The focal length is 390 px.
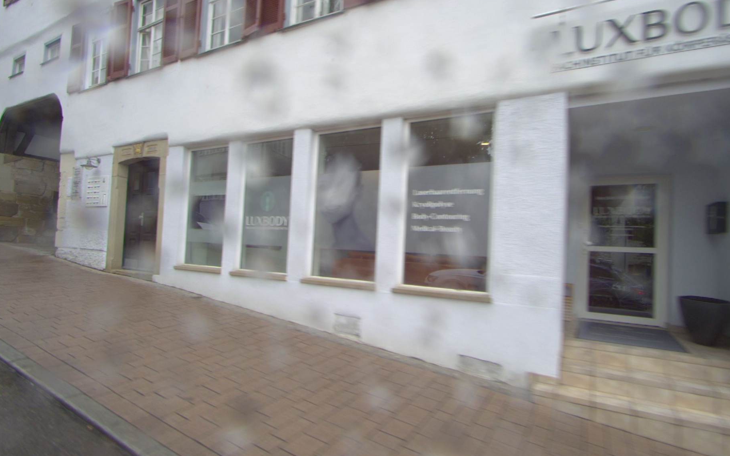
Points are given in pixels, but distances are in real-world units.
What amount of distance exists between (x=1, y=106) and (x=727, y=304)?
16014 millimetres

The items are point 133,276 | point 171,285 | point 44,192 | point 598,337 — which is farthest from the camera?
point 44,192

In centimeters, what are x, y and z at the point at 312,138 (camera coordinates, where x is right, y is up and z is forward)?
(-74, 121, 561)

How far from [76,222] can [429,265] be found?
8047mm

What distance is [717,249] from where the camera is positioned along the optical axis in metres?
4.88

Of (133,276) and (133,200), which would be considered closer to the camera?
(133,276)

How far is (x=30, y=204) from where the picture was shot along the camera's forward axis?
1172 centimetres

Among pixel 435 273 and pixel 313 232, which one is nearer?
pixel 435 273

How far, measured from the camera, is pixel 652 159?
17.4 ft

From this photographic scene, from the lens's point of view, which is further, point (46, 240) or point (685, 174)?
point (46, 240)

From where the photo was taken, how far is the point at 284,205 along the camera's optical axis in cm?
592

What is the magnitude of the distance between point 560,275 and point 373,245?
2178 mm

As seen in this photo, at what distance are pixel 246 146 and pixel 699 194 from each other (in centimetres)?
634

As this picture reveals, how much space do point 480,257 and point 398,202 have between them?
3.85 ft

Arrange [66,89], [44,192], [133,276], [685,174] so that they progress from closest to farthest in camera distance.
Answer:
[685,174] < [133,276] < [66,89] < [44,192]

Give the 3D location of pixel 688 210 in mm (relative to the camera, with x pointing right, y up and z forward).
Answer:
(4129, 216, 5057)

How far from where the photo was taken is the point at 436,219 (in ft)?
15.5

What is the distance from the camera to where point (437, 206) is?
4.70 m

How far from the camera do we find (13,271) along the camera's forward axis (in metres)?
7.17

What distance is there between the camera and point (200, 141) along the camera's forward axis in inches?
264

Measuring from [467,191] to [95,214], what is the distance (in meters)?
7.88

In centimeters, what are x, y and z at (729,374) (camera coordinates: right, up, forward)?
(324, -126, 348)

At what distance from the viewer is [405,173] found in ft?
16.3
